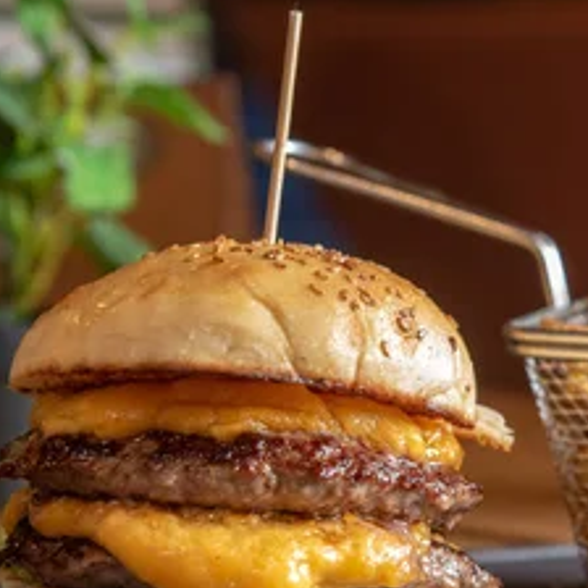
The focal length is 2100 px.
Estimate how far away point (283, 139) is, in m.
0.527
